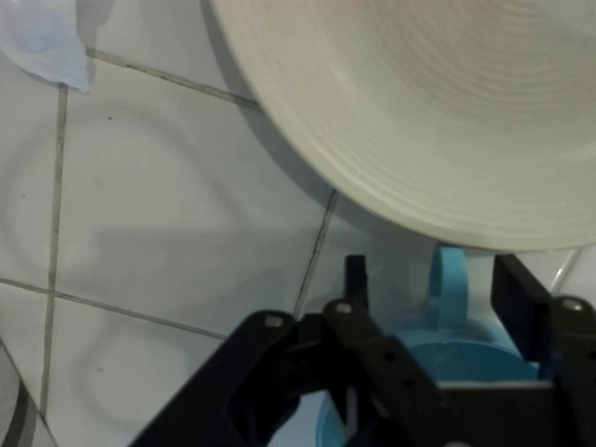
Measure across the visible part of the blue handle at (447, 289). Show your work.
Actual size: about 3.2 cm
Edge pixels: (447, 246), (447, 328)
Apparent size = 328 - 246 = 82 px
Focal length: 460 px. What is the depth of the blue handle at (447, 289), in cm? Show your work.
Depth = focal length * actual size / apparent size = 460 * 3.2 / 82 = 18.0 cm
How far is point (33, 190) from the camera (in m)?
0.194
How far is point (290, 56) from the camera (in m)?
0.156
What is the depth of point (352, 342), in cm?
10.3
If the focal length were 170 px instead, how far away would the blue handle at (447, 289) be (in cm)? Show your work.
Depth = focal length * actual size / apparent size = 170 * 3.2 / 82 = 6.6 cm
